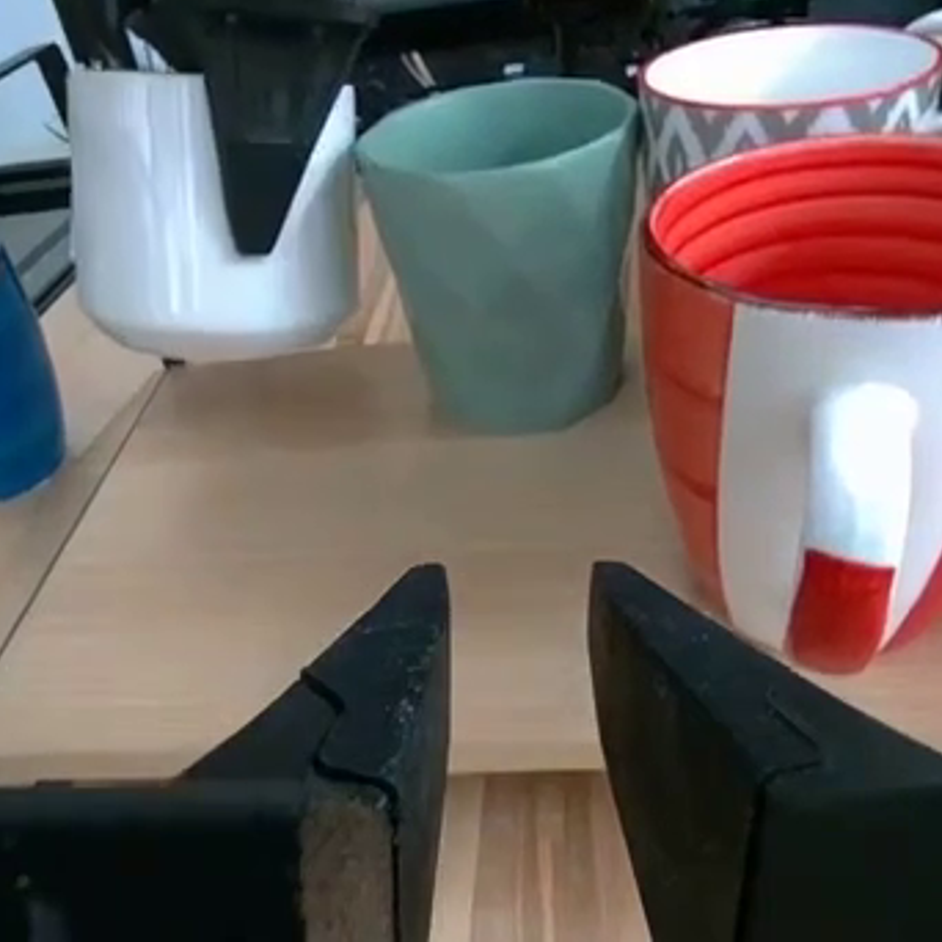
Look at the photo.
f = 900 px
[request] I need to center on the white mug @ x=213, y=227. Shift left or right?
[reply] left
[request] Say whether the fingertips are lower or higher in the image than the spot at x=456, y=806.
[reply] higher
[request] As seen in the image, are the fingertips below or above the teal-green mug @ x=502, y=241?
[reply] below
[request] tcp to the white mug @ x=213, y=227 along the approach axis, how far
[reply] 19.7 centimetres
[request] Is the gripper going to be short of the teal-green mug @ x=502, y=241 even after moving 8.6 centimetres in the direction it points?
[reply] yes
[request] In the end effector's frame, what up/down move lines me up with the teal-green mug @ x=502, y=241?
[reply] up: 2.0 centimetres
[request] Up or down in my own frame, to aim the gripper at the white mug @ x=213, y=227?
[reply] up
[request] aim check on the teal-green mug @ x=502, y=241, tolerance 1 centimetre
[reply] no
